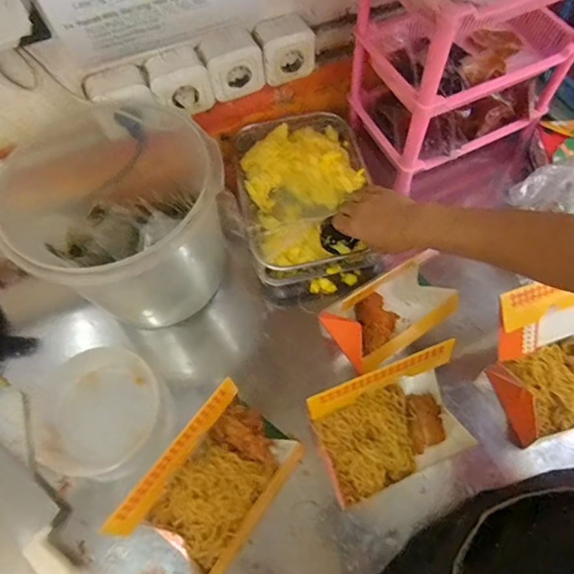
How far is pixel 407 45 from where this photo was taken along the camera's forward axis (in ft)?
2.202

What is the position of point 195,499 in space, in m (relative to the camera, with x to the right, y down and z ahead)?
(-0.102, 0.239, 0.570)

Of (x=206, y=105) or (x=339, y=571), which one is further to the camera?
(x=206, y=105)

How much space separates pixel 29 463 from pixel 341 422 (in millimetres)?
399

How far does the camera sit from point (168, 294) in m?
0.706

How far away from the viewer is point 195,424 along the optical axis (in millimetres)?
512

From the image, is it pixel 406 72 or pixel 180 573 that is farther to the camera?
pixel 406 72

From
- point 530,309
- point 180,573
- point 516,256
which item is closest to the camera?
point 516,256

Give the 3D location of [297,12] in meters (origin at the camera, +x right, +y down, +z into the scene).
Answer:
(0.016, -0.408, 0.654)

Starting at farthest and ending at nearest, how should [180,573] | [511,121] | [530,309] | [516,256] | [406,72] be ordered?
[511,121]
[406,72]
[180,573]
[530,309]
[516,256]

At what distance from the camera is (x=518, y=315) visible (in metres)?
0.559

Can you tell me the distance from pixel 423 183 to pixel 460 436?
435mm

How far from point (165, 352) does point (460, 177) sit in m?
0.603

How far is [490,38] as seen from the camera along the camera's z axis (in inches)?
27.30

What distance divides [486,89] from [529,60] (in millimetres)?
149

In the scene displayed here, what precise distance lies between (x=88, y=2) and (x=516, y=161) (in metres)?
0.850

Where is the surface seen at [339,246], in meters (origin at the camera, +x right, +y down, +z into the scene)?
(0.082, -0.065, 0.709)

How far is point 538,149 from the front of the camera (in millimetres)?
748

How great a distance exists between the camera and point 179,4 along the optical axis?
169 millimetres

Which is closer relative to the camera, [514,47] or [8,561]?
[8,561]

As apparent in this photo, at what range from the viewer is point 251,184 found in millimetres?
753

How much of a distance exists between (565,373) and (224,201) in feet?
1.723

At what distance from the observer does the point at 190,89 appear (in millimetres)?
646
